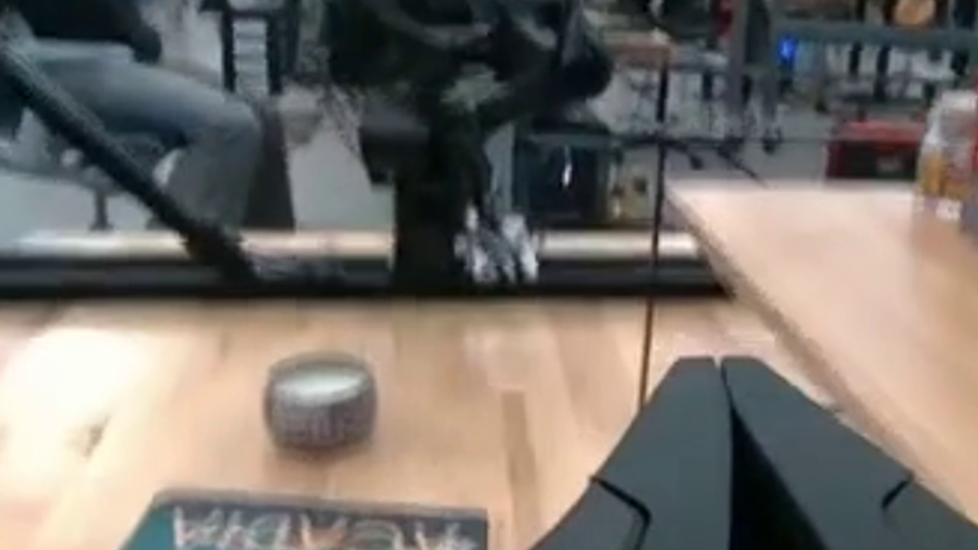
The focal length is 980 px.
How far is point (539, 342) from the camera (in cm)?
69.1
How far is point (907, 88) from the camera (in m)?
5.05
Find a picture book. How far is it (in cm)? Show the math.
Position in the image: (222, 542)
Endpoints: (127, 543), (486, 547)
Size in the image = sqrt((486 - 127)^2 + (547 - 543)^2) = 359 px
Actual size: about 15.6 cm
Depth = focal length * actual size / size in the image = 980 * 15.6 / 359 = 42.6 cm
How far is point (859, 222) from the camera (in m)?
0.49
